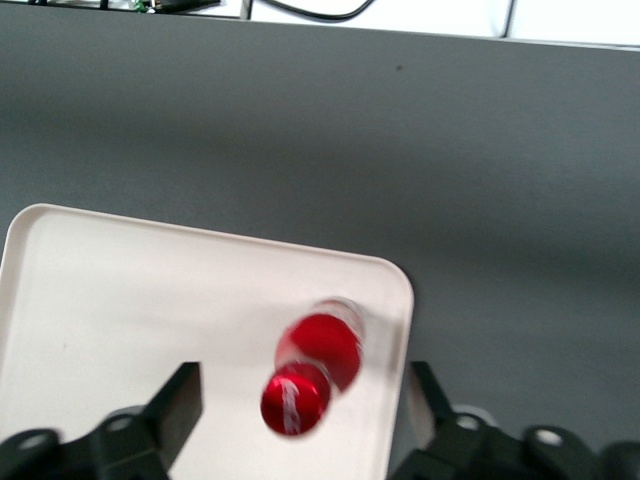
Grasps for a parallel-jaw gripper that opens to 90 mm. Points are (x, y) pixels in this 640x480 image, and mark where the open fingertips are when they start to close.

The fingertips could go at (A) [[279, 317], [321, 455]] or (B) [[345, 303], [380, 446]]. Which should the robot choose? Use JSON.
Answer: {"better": "A", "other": "misses"}

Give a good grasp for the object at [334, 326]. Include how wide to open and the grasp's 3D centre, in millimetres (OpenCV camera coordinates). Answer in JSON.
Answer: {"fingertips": [[264, 346], [356, 389]], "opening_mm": 54, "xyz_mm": [-8, 68, 206]}

